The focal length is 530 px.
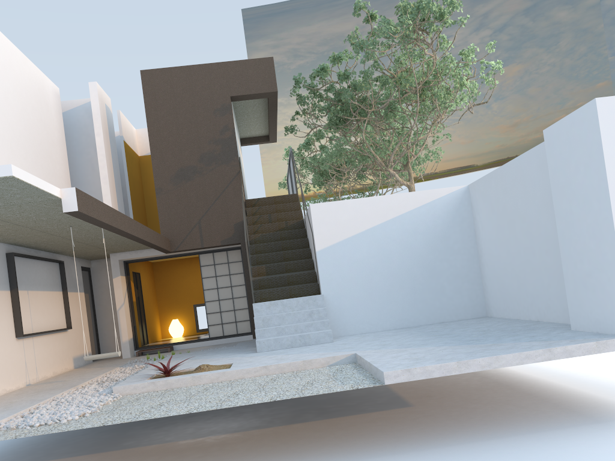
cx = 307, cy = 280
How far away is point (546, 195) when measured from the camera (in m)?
6.58

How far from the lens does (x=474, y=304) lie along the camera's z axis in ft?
29.3

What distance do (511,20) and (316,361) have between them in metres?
19.6

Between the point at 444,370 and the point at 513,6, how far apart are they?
20.4 meters

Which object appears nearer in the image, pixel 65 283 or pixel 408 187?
pixel 65 283

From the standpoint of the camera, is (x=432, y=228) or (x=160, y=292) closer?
(x=432, y=228)

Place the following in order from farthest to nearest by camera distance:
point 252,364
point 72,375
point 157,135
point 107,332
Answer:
1. point 107,332
2. point 157,135
3. point 72,375
4. point 252,364

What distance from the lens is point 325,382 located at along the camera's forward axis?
5.25m

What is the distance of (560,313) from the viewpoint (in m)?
6.61

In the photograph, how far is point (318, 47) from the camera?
23103mm

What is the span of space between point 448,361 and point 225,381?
266 centimetres

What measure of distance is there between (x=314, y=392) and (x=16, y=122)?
7.41m

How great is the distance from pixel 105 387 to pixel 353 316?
397 centimetres

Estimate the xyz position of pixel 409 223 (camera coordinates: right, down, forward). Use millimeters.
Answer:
(1719, -957, 8902)

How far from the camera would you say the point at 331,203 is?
29.0 feet

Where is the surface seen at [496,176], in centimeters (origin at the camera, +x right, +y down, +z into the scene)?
(281, -155, 789)

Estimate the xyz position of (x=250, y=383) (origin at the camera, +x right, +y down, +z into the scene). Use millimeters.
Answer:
(-631, 1131, 5838)

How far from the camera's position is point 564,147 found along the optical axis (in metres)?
5.55

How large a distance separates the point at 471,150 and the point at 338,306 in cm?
1512

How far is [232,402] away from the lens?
4.86 m

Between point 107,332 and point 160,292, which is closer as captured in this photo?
point 107,332

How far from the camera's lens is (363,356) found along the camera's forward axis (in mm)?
5976

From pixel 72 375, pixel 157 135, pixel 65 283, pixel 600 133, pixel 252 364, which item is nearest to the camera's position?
pixel 600 133
